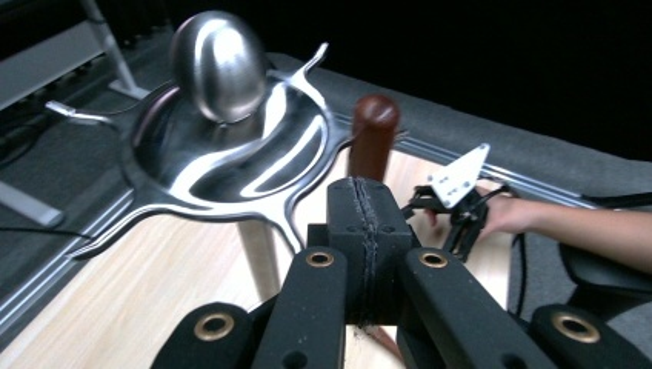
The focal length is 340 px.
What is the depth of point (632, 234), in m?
0.449
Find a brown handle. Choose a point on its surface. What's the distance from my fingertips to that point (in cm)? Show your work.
Where the fingertips would meet: at (354, 206), depth ≈ 11.4 cm
Brown handle: at (377, 113), depth ≈ 12.8 cm
Ahead = object depth - fingertip depth = 12.8 - 11.4 = 1.4 cm
Right of the fingertips ≈ 1.0 cm
Down from the fingertips ≈ -3.5 cm
Straight-line distance = sqrt(ahead^2 + right^2 + down^2) = sqrt(1.4^2 + 1.0^2 + (-3.5)^2) = 3.9 cm
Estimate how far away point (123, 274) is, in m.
0.497
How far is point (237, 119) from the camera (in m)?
0.116
